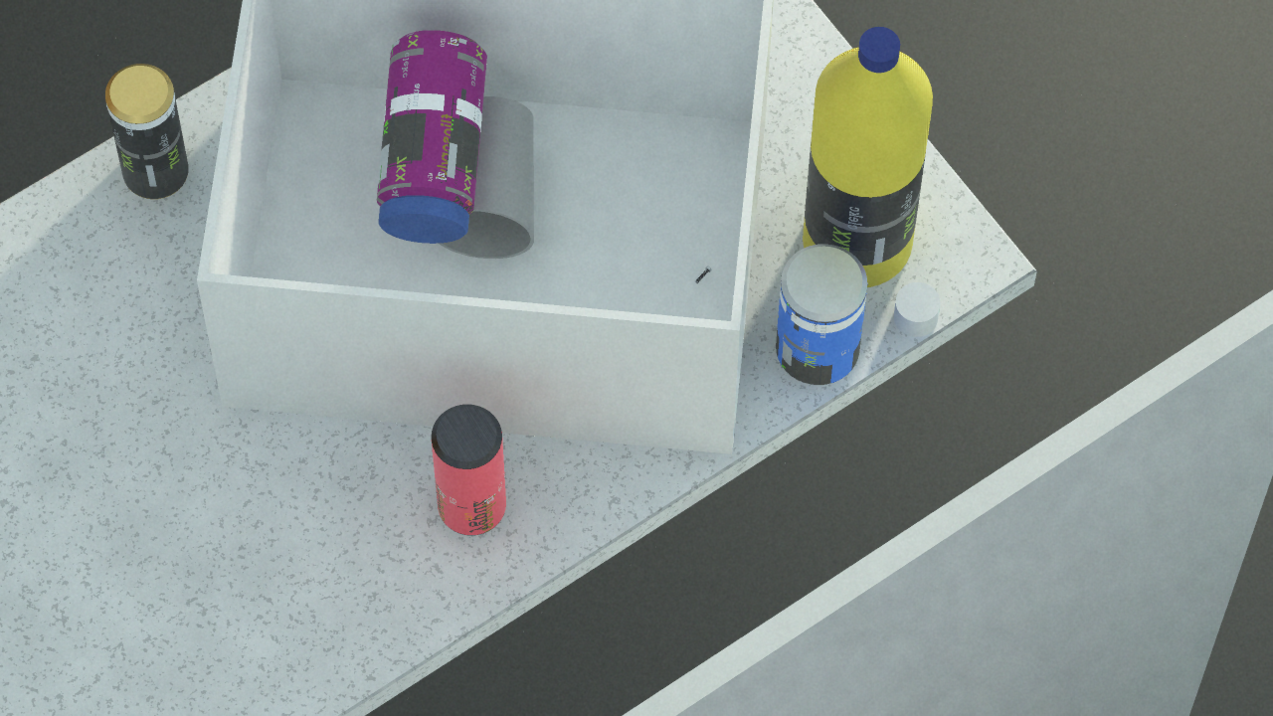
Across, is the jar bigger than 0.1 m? no
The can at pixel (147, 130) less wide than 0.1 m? yes
